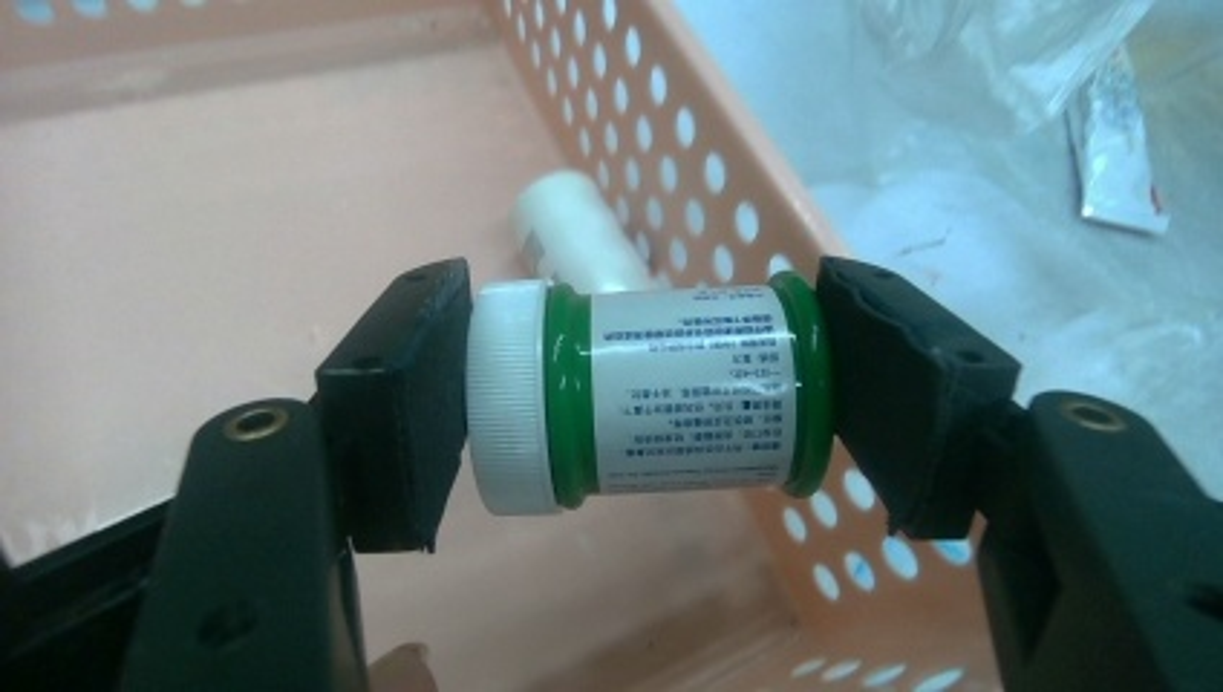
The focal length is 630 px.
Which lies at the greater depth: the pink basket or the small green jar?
The pink basket
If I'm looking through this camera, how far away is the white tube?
7.0 inches
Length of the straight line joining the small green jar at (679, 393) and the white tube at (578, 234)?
3.9 inches
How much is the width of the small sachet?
1.2 inches
